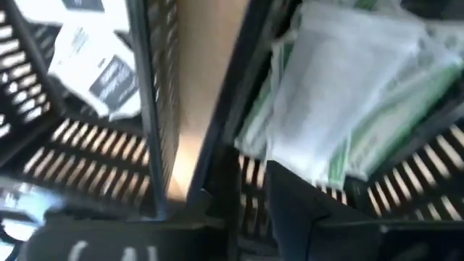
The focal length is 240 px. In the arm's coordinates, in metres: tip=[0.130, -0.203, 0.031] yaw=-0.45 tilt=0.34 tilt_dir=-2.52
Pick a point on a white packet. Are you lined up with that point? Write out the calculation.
White packet: at (92, 65)
Spot straight below the gripper: (259, 142)
Error right in the image: about -0.092 m
Error up in the image: about 0.036 m
Image right, in the arm's axes = (cos(yaw), sin(yaw)) = (cos(-0.45), sin(-0.45)) = (0.900, -0.435)
Image up, in the arm's axes = (-sin(yaw), cos(yaw)) = (0.435, 0.900)
Move = error right * image right + error up * image up = -0.092 * (0.900, -0.435) + 0.036 * (0.435, 0.900) = (-0.067, 0.072) m
Goal = tip + move = (0.130, -0.203) + (-0.067, 0.072) = (0.063, -0.131) m
Distance to move = sqrt((-0.067)^2 + 0.072^2) = 0.098 m
Lined up (within 0.02 m)? 0.098 >= 0.02, so no
